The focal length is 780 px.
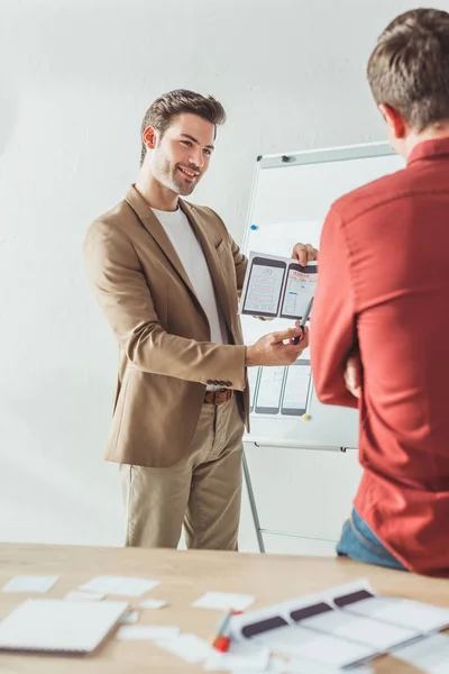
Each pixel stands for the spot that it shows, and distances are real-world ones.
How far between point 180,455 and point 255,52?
194 cm

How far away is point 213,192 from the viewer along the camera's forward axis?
3.38 m

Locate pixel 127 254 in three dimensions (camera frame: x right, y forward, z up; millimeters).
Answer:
(-271, 2170, 230)

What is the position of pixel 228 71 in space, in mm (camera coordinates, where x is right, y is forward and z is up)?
(17, 3346, 1141)

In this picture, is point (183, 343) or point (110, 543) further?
point (110, 543)

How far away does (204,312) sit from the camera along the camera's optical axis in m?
2.25

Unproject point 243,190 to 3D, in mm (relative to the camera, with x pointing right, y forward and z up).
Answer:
(79, 3338, 628)

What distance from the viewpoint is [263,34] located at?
3283mm

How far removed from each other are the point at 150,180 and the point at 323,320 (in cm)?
132

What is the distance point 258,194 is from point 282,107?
49 centimetres

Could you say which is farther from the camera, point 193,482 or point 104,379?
point 104,379

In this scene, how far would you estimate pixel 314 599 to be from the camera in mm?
1115

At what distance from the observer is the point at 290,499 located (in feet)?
11.0

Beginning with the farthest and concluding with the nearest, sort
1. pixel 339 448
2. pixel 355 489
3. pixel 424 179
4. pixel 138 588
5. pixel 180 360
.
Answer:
1. pixel 355 489
2. pixel 339 448
3. pixel 180 360
4. pixel 138 588
5. pixel 424 179

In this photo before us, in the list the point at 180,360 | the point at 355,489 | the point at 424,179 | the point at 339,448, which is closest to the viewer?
the point at 424,179

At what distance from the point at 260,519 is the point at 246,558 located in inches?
81.9

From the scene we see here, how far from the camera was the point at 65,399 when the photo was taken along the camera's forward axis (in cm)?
360

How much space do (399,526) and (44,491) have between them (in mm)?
2823

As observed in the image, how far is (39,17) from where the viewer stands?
356 centimetres

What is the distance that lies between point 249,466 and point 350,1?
196 cm

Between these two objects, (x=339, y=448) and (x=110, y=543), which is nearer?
(x=339, y=448)

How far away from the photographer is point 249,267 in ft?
7.19

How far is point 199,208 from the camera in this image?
8.35ft
